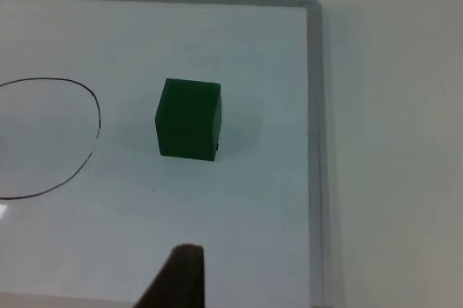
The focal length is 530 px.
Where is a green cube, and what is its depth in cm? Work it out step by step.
Position in the image: (187, 119)
Opposite edges: (184, 157), (192, 81)
Size in the image = √((192 - 184)² + (157 - 81)²) = 76 px
Physical size ≈ 6.7 cm
Distance from the camera = focal length · physical size / size in the image = 530 · 6.7 / 76 = 46.7 cm
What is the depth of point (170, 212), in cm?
43.9
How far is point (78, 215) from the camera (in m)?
0.44
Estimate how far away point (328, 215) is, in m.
0.43
